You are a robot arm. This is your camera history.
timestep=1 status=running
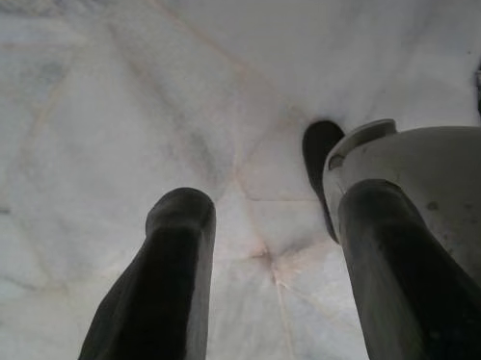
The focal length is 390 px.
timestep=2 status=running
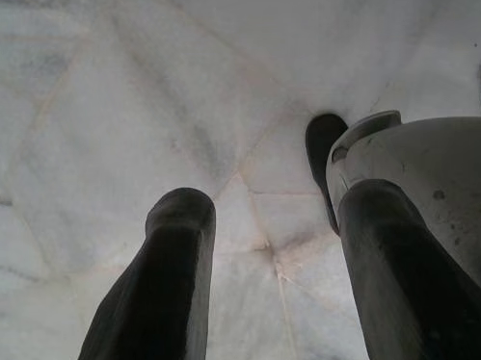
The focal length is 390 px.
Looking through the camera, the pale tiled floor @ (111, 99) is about 59 centimeters away.
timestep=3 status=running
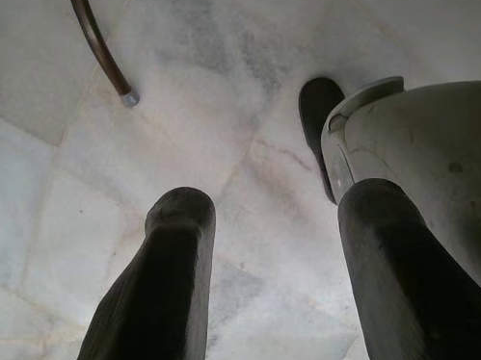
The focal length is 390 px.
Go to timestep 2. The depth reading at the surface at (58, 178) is 62 centimeters.
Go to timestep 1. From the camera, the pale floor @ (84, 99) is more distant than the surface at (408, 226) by 52 centimeters.
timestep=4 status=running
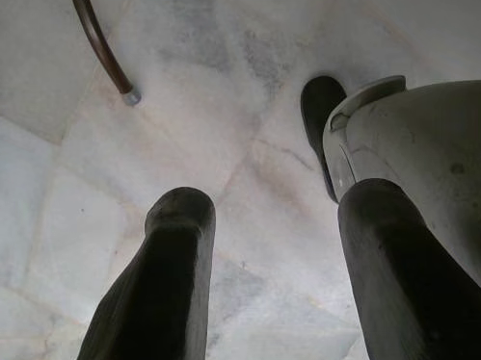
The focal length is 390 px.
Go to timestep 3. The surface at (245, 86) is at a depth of 59 centimeters.
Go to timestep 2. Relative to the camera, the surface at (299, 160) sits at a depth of 58 centimeters.
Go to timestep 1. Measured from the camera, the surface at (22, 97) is 60 centimeters away.
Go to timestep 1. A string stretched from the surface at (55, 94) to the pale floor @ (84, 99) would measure 5 centimeters.
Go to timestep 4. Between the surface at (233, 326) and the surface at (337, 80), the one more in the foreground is the surface at (337, 80).
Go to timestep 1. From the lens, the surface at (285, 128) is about 57 centimeters away.
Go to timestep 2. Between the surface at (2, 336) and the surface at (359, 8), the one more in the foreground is the surface at (359, 8).
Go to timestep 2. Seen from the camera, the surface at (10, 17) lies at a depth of 58 centimeters.
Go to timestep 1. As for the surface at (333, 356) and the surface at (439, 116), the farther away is the surface at (333, 356).
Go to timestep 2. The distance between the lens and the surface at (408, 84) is 54 centimeters.
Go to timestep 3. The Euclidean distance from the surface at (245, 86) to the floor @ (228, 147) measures 9 centimeters.
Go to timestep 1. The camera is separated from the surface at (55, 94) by 59 centimeters.
